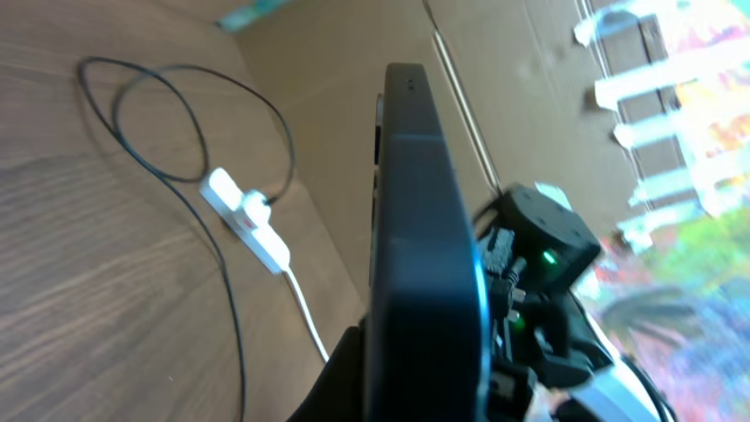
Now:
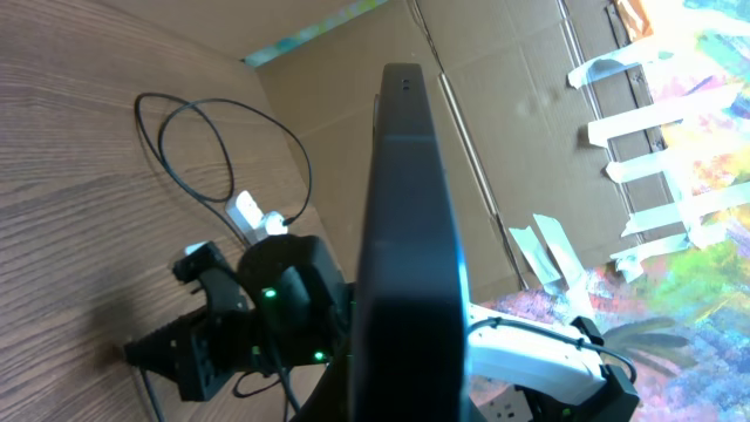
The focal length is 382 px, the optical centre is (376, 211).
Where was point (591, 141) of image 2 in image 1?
[599, 103]
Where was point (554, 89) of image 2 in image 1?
[560, 46]
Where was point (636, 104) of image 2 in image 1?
[649, 59]
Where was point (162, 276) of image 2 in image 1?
[121, 269]
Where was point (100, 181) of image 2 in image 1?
[35, 163]
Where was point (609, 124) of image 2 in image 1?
[619, 83]
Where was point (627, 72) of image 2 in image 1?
[640, 24]
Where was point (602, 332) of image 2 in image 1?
[606, 304]
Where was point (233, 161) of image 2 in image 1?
[207, 136]
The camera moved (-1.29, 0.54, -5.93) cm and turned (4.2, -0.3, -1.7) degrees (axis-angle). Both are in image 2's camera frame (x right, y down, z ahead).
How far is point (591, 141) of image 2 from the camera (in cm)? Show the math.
Same point in image 1: (599, 103)
Lens distortion: small
With the camera's turn undone = (599, 103) rotated by (-4.2, 0.3, 1.7) degrees = (600, 139)
Parallax in x = 600 − 591 = 9 px, too small to triangulate
Estimated depth ≈ 90.9 cm
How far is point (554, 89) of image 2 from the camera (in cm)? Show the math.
Same point in image 1: (560, 46)
Lens distortion: small
With the camera's turn undone = (560, 46) rotated by (-4.2, 0.3, 1.7) degrees = (562, 83)
Parallax in x = 562 − 554 = 8 px, too small to triangulate
Estimated depth ≈ 90.1 cm
